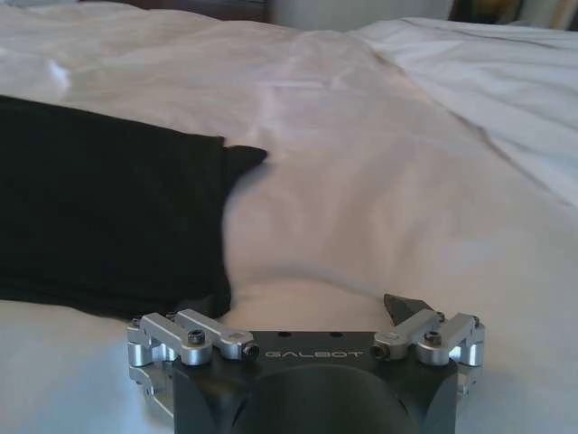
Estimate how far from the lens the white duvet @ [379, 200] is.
277 mm

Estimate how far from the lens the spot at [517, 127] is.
345 mm

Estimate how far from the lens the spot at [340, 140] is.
366 mm

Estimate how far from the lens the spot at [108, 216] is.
230 mm

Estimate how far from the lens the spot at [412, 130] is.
406 mm

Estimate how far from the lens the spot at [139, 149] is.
287 mm

